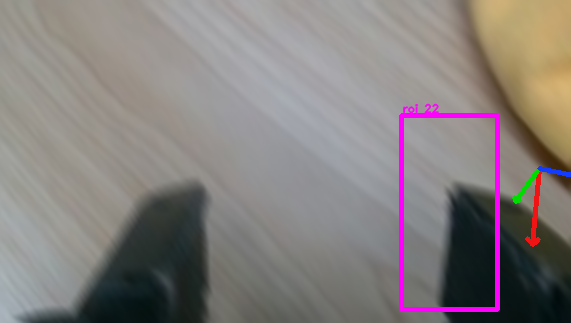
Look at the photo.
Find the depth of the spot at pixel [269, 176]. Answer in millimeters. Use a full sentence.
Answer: The z-distance from the camera to the spot at pixel [269, 176] is 137 millimetres.
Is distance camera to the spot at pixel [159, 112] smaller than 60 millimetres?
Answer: No.
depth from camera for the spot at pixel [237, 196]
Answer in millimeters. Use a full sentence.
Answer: The spot at pixel [237, 196] appears at a camera distance of 134 millimetres.
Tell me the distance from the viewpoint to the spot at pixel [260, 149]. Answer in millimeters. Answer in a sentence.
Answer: The distance from the camera to the spot at pixel [260, 149] comes out to 140 millimetres.
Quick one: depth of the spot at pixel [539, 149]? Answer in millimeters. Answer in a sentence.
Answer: The distance from the camera to the spot at pixel [539, 149] comes out to 143 millimetres.
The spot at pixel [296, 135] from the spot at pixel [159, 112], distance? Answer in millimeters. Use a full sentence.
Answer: The direct distance between the spot at pixel [296, 135] and the spot at pixel [159, 112] works out to 33 millimetres.
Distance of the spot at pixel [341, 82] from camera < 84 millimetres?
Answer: No.
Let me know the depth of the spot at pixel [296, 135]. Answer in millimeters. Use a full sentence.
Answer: From the lens, the spot at pixel [296, 135] is about 142 millimetres away.
